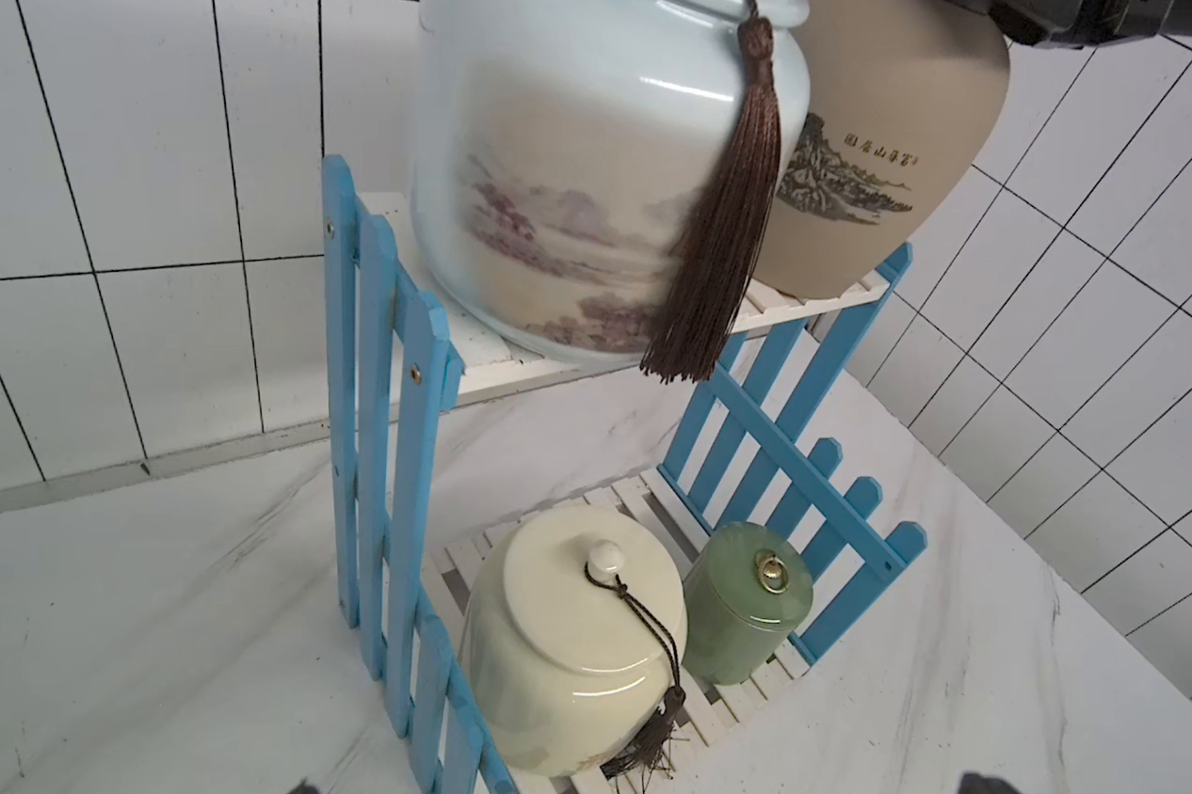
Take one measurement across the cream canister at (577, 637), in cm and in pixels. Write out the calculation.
Real span: about 12.6 cm
Edges: (526, 519), (624, 745)
Apparent span = sqrt((624 - 526)^2 + (745 - 519)^2) = 246 px
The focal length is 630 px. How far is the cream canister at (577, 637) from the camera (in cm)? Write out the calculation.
Distance from the camera = focal length * real span / apparent span = 630 * 12.6 / 246 = 32.3 cm
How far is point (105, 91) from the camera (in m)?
0.32
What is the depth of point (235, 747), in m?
0.35
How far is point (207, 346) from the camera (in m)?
0.44
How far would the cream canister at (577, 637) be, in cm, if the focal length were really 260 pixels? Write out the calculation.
Distance from the camera = focal length * real span / apparent span = 260 * 12.6 / 246 = 13.3 cm
